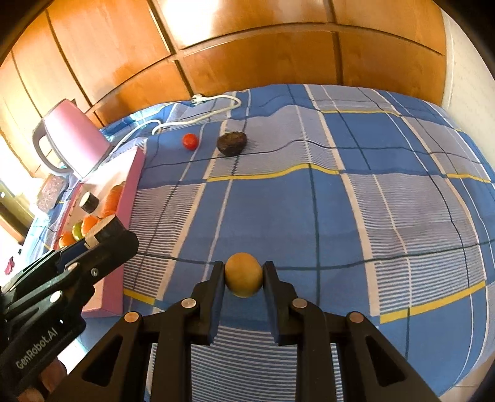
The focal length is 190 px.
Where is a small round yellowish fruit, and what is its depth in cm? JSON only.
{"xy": [243, 270], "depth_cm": 10.7}
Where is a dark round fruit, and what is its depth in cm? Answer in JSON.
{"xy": [231, 144], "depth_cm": 23.8}
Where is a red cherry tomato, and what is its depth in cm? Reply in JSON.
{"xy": [189, 140], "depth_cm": 27.9}
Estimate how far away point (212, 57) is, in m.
0.333
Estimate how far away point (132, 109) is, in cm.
45.5
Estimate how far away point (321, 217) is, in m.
0.158
